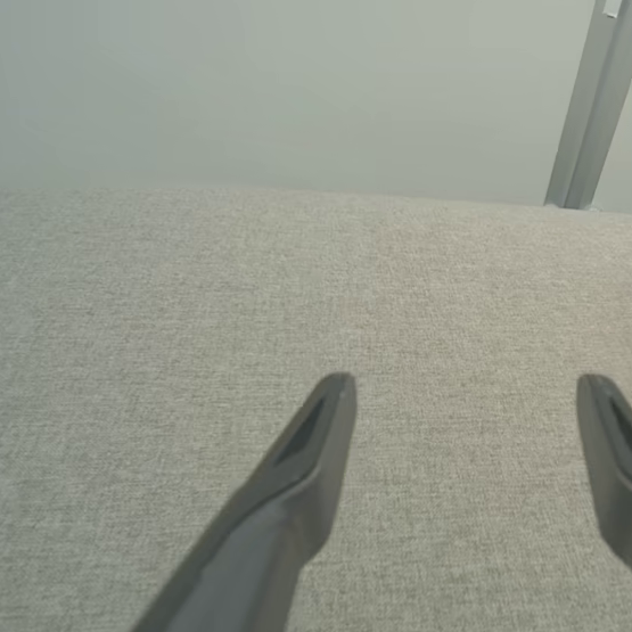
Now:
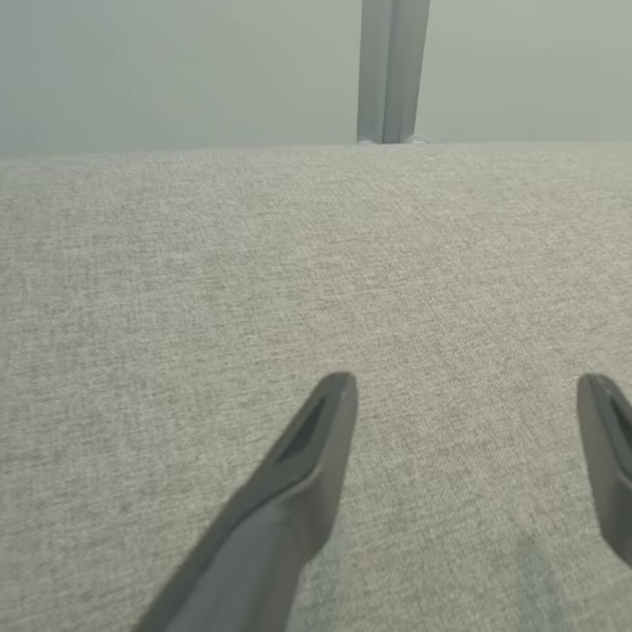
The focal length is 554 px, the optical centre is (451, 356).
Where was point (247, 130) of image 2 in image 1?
[461, 184]
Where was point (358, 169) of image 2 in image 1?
[571, 225]
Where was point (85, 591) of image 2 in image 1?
[446, 414]
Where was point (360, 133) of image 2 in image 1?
[547, 199]
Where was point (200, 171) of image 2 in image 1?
[469, 214]
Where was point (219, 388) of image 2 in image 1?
[500, 339]
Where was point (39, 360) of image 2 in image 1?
[403, 307]
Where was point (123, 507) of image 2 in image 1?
[459, 383]
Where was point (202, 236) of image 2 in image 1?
[479, 255]
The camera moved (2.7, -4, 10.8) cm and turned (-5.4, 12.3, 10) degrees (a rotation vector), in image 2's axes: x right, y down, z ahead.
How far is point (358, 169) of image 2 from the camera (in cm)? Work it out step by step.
In image 1: (571, 225)
Lens distortion: small
Corrected for the turn = (571, 225) rotated by (5.4, -12.3, -10) degrees = (423, 163)
Parallax in x = 423 − 358 = 65 px
Pixels from centre = 423 − 451 = -28 px
Depth = (focal length × move right − pixels from centre × move ahead) / parallax = (554 × 2.7 − (-28) × 10.8) / 65 = (1495.8 − (-302.4)) / 65 = 1798.2 / 65 = 27.7 cm
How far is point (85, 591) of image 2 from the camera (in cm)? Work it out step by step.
In image 1: (446, 414)
Lens distortion: too large to triangulate
Depth ≈ 10.7 cm
